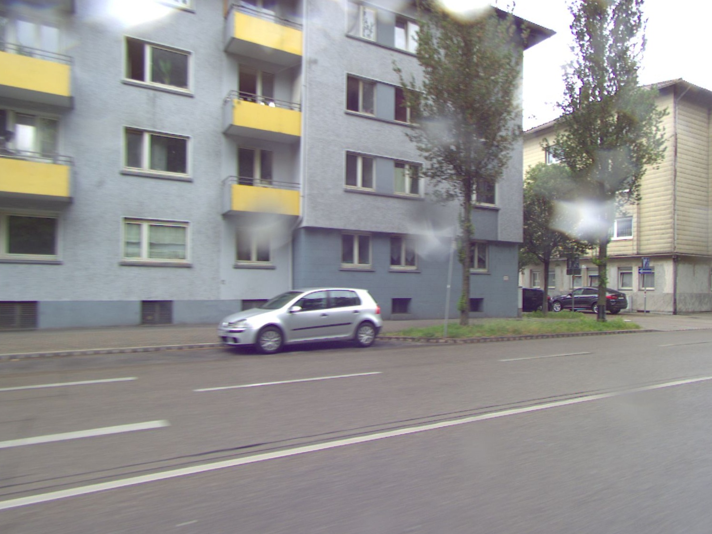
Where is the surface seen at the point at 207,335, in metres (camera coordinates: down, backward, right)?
(1.78, -12.59, -4.02)

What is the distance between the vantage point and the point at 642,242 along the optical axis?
29.1 metres

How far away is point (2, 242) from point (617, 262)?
32.0 m

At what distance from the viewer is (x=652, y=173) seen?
28649 mm

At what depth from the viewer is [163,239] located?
15176 millimetres

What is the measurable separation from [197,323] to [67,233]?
4510 mm

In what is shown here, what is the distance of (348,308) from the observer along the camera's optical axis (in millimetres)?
11637

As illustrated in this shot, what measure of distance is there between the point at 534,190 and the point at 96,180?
18521 millimetres

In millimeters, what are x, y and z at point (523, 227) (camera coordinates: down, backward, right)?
(-1823, -22835, 8140)

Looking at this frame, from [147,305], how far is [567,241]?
19147mm

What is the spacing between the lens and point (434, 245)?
19097 millimetres

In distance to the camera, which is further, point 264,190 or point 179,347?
point 264,190

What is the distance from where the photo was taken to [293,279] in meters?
16.8

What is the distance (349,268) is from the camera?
676 inches

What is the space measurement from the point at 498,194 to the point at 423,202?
4.23 meters

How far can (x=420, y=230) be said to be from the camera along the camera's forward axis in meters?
18.4

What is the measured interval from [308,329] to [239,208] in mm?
5987

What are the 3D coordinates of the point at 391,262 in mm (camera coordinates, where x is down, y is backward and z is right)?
(-168, -18236, 1389)

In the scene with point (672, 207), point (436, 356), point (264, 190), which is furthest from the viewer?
point (672, 207)

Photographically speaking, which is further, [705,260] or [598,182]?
[705,260]

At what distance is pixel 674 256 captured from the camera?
91.6 ft

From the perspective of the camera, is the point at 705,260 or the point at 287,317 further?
the point at 705,260

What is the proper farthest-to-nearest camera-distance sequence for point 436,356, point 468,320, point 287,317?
point 468,320 > point 287,317 > point 436,356
